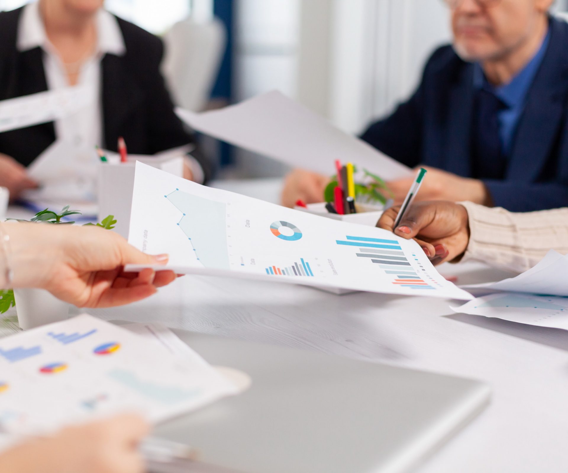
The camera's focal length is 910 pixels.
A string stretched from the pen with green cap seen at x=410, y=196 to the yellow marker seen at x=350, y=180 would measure 9.9 cm.
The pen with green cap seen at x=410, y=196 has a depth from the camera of 97.3 cm.
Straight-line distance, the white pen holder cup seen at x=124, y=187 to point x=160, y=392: 42.1 cm.
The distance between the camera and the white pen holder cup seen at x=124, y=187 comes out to 106.7 cm.
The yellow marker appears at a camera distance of 105.0 cm.
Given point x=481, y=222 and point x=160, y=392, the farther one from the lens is point x=481, y=222.
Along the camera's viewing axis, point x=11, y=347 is 74.4 cm out.
